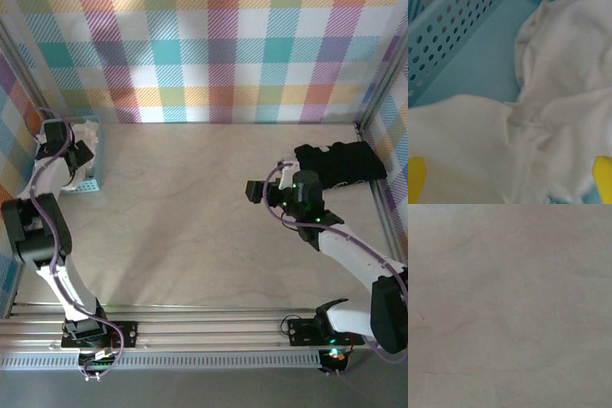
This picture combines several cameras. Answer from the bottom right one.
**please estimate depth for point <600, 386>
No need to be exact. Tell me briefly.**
The distance between the lens and point <600, 386> is 11 inches.

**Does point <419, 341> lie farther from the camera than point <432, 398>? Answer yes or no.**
yes

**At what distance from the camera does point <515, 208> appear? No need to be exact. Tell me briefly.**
The depth of point <515, 208> is 17 inches.

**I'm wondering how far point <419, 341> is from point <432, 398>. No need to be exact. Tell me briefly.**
In the real scene, point <432, 398> and point <419, 341> are separated by 3 inches, point to point.

